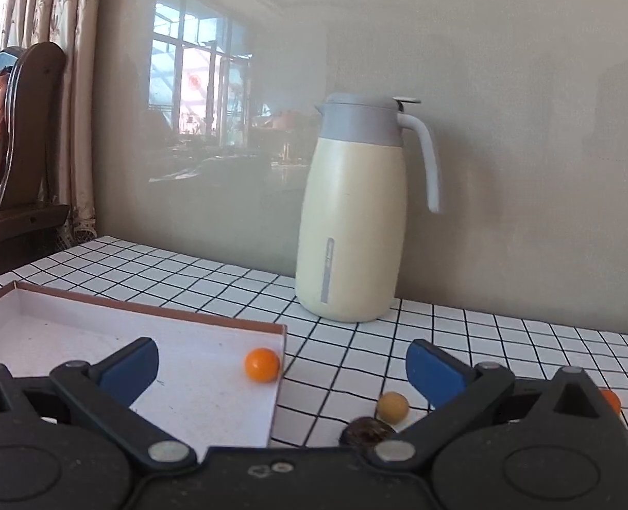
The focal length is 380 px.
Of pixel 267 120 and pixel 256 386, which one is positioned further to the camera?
pixel 267 120

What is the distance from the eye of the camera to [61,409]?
0.070 meters

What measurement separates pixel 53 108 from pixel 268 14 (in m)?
0.476

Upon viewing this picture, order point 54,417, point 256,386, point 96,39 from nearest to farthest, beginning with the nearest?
point 54,417 → point 256,386 → point 96,39

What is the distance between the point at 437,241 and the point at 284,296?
24.0cm

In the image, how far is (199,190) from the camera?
653mm

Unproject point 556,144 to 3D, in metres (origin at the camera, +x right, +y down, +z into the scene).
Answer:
(0.358, -0.159, 0.466)

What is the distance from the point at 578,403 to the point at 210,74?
66.6 cm

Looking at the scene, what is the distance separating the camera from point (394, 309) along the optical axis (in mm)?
524

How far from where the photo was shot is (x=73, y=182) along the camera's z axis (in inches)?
26.63

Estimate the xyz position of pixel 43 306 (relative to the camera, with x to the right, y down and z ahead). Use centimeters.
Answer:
(-31.3, 6.1, 36.5)

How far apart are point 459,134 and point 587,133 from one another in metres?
0.209

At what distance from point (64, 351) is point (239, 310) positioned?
0.224 meters

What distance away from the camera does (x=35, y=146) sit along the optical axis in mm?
593

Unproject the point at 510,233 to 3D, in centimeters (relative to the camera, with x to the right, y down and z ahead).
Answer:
(29.3, -3.1, 52.1)

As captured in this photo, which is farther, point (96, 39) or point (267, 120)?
point (96, 39)

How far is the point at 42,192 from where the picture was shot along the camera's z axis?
25.70 inches

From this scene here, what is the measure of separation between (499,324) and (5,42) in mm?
1190

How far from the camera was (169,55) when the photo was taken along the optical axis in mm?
599

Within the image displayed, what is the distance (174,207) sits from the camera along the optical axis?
2.220 ft

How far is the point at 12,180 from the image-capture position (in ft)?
1.820

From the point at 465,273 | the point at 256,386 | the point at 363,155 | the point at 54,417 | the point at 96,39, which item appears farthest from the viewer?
the point at 96,39

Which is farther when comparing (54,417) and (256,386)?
(256,386)
